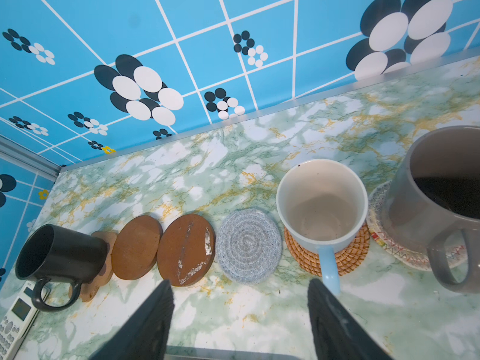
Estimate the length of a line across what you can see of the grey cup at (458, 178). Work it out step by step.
Real size: about 12.8 cm
Endpoints: (431, 267), (474, 126)
Apparent size = sqrt((474 - 431)^2 + (267 - 126)^2) = 147 px
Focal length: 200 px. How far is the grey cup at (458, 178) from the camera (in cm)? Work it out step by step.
Depth = focal length * real size / apparent size = 200 * 12.8 / 147 = 17.4 cm
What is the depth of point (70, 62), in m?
0.392
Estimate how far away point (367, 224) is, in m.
0.262
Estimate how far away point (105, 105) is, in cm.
47.3
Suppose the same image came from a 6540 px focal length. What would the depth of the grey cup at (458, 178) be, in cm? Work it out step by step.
Depth = focal length * real size / apparent size = 6540 * 12.8 / 147 = 569.5 cm
